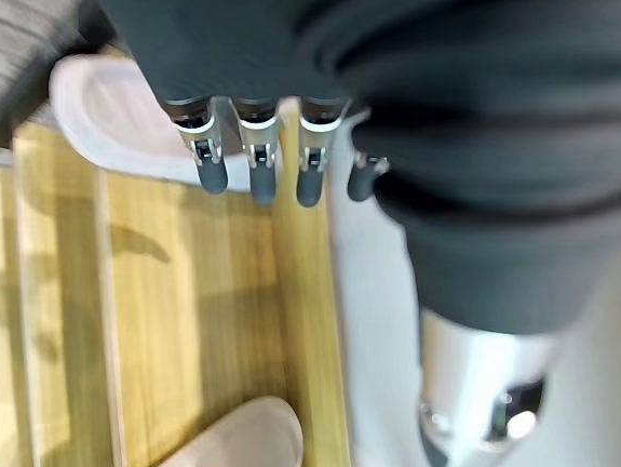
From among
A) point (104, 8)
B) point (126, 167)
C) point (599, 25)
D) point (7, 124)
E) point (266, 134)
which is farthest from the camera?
point (7, 124)

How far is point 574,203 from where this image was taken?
6.0 centimetres

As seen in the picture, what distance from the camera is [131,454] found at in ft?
0.78

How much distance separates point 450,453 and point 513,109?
8.7cm

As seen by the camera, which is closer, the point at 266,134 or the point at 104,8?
the point at 104,8

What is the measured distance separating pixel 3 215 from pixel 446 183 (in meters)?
0.60

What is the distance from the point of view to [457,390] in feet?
0.26

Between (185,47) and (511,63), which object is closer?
(511,63)

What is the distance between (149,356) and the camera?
0.27m

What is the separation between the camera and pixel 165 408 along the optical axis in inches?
10.51

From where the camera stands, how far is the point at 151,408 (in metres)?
0.26

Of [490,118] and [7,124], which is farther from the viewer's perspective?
[7,124]

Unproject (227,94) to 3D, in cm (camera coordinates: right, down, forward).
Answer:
(-2.2, -3.6, 8.9)

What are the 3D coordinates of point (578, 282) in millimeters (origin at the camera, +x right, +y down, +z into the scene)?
(52, 10, 64)

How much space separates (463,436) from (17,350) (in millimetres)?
594

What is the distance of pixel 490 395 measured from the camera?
0.08 meters

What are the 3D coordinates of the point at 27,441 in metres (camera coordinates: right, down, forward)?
(-0.397, 0.292, 0.445)

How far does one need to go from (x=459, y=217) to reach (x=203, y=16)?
0.204 feet

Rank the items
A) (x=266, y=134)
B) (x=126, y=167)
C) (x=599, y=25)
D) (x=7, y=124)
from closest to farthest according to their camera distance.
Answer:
(x=599, y=25), (x=266, y=134), (x=126, y=167), (x=7, y=124)

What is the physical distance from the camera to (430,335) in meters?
0.08

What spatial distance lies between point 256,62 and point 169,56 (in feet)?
0.07

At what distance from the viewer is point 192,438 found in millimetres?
279
